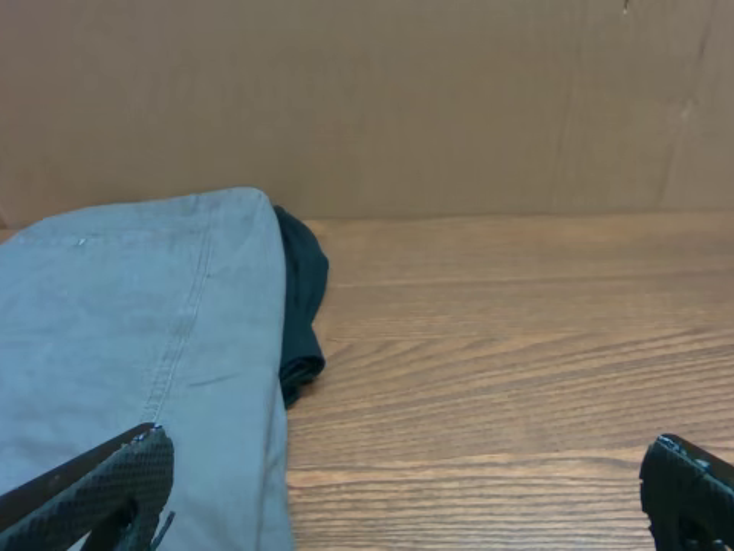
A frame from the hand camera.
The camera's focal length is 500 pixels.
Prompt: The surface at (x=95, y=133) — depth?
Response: ~57.0 cm

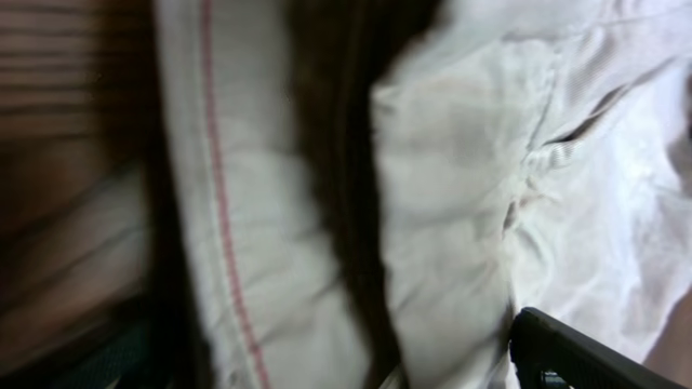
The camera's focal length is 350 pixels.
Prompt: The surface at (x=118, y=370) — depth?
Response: ~7.2 cm

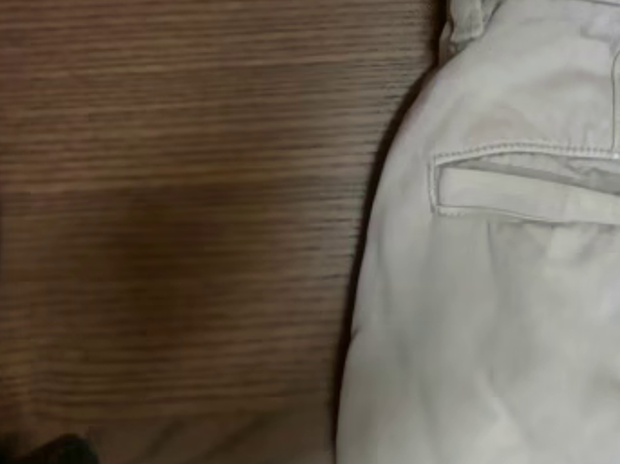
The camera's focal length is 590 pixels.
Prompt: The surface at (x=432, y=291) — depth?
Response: ~22.5 cm

